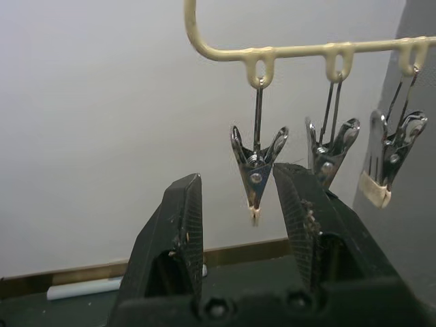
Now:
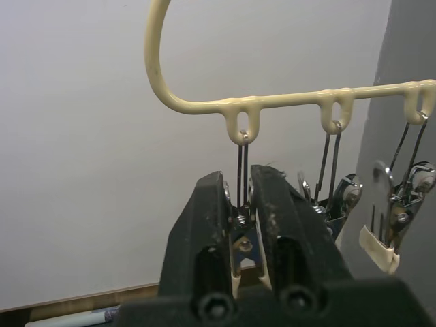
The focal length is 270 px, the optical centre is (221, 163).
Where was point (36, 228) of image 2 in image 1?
[56, 200]
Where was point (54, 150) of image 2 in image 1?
[72, 125]
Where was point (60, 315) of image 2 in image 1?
[80, 281]
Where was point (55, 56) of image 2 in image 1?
[72, 32]
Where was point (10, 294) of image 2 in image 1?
[34, 260]
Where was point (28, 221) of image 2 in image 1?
[48, 193]
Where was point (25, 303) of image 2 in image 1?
[48, 269]
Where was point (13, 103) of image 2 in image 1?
[33, 80]
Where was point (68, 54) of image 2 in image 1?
[84, 31]
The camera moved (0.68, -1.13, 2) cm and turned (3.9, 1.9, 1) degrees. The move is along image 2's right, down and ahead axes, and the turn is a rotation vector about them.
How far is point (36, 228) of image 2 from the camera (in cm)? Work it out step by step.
Same point in image 1: (56, 200)
Lens distortion: too large to triangulate
Depth by eye ≈ 80.1 cm
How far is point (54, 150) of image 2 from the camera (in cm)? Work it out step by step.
Same point in image 1: (72, 125)
Lens distortion: small
With the camera's turn undone = (72, 125) rotated by (-3.9, -1.9, -1) degrees = (61, 146)
Disparity in x = 61 − 54 = 7 px, too small to triangulate
Depth by eye ≈ 72.5 cm
